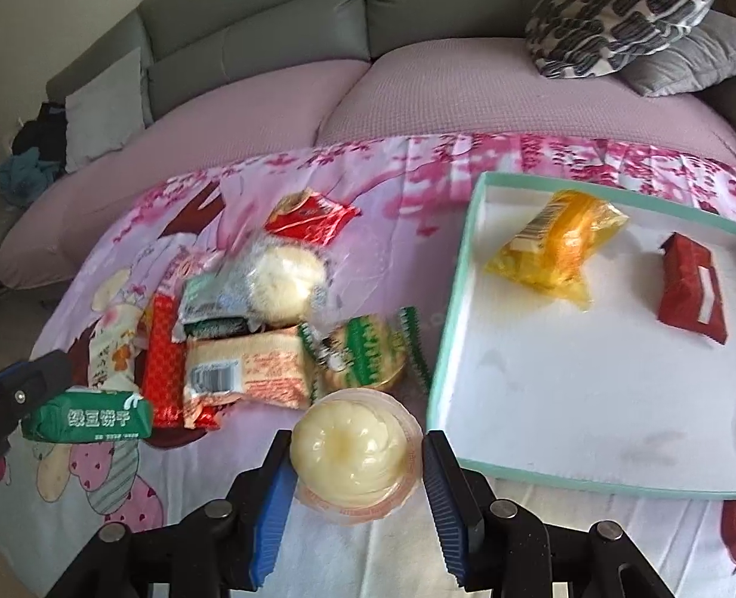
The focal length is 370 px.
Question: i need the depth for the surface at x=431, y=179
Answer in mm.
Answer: Looks like 343 mm.

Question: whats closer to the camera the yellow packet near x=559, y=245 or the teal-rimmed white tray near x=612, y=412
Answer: The nearer one is the teal-rimmed white tray.

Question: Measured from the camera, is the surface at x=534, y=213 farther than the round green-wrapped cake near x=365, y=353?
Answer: yes

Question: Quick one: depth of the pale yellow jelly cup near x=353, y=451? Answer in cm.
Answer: Looks like 9.1 cm.

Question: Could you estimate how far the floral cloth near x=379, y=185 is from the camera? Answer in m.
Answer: The floral cloth near x=379, y=185 sits about 0.355 m away.

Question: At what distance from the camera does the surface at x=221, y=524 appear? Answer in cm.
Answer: 6.5 cm from the camera.

